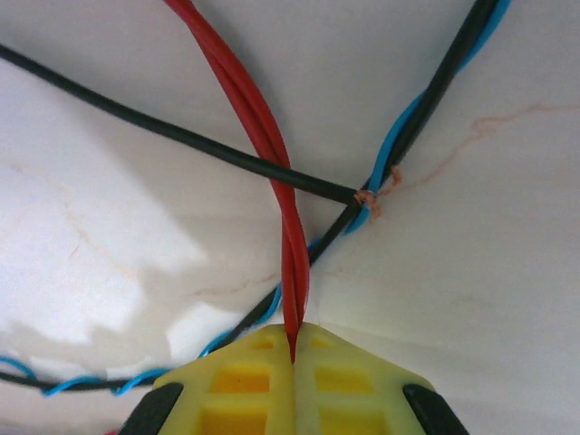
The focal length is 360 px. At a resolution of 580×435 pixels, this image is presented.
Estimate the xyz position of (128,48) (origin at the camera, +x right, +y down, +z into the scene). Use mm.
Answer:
(-36, -38, 79)

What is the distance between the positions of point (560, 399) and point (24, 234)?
0.153m

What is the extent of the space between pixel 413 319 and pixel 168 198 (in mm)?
68

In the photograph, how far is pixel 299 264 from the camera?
0.082m

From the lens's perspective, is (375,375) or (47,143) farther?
(47,143)

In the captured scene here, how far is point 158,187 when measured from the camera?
9.1 centimetres

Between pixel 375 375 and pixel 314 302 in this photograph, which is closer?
pixel 375 375

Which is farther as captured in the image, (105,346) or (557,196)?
(105,346)

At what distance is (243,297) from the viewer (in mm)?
97

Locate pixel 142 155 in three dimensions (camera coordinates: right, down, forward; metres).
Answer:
(-0.036, -0.015, 0.088)

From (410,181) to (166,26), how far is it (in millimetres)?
61

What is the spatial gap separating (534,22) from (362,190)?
0.041 meters

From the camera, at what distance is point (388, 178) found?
0.076 metres

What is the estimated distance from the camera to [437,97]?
66 mm

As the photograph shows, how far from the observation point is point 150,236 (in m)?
0.097

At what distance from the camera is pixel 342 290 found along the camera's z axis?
0.089 meters

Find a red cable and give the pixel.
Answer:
[263,135]

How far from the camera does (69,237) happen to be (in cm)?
10.4
